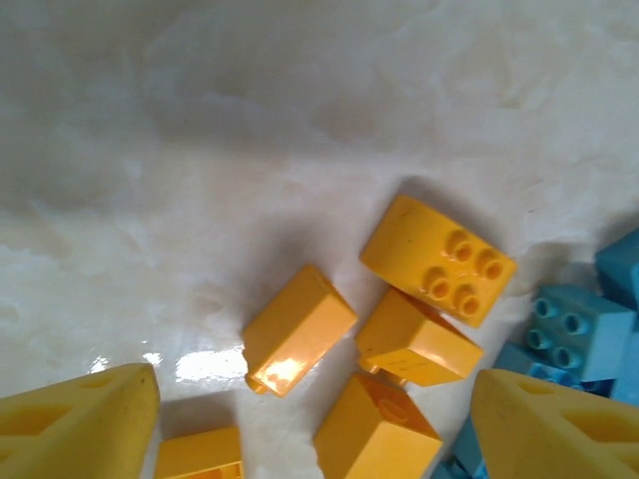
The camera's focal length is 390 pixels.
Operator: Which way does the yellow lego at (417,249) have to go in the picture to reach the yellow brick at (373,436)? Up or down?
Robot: Down
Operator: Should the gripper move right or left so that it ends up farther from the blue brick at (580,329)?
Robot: Left
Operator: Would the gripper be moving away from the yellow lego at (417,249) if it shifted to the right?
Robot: No
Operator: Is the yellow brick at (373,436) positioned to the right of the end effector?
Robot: Yes
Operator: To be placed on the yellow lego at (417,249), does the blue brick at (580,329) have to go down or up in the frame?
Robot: Up
